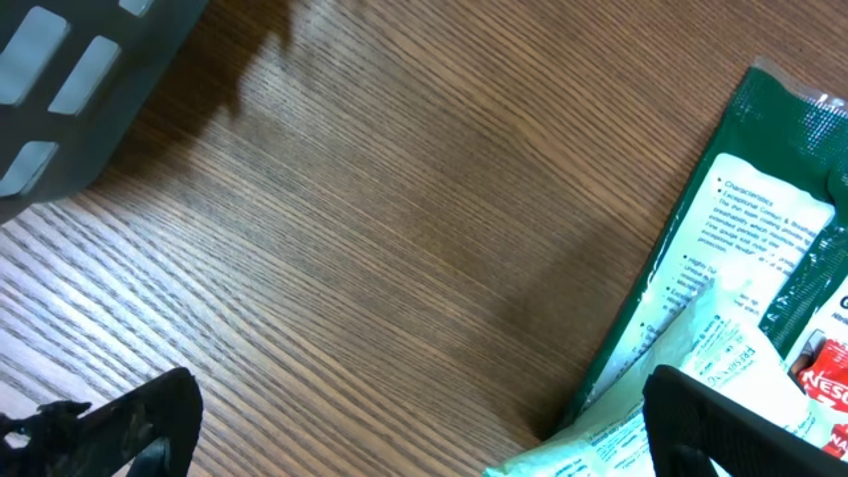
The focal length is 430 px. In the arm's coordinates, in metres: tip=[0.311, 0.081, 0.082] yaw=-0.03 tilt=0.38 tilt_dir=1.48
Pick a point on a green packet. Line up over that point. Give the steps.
Green packet: pixel (755, 211)
Spot straight below the gripper: (418, 300)
Offset right in the picture ≈ 0.139 m
Offset up in the picture ≈ 0.040 m
Picture right, in the arm's axes = (cos(yaw), sin(yaw)) = (cos(-0.03), sin(-0.03)) = (1.000, -0.030)
Picture up, in the arm's axes = (-sin(yaw), cos(yaw)) = (0.030, 1.000)
Move = offset right × picture right + offset up × picture up = 0.139 × (1.000, -0.030) + 0.040 × (0.030, 1.000) = (0.140, 0.036) m
Target = tip + move = (0.311, 0.081) + (0.140, 0.036) = (0.451, 0.117) m
Distance to move = √(0.140² + 0.036²) = 0.145 m
Lined up before moving (within 0.02 m)? 0.145 ≥ 0.02, so no
